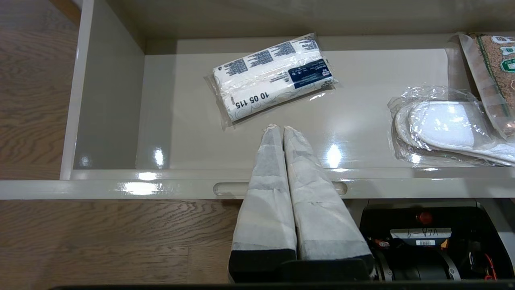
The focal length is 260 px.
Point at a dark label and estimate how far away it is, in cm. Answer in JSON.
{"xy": [310, 74], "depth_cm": 43.8}
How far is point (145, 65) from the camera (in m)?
0.489
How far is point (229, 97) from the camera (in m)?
0.433
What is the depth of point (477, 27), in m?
0.471
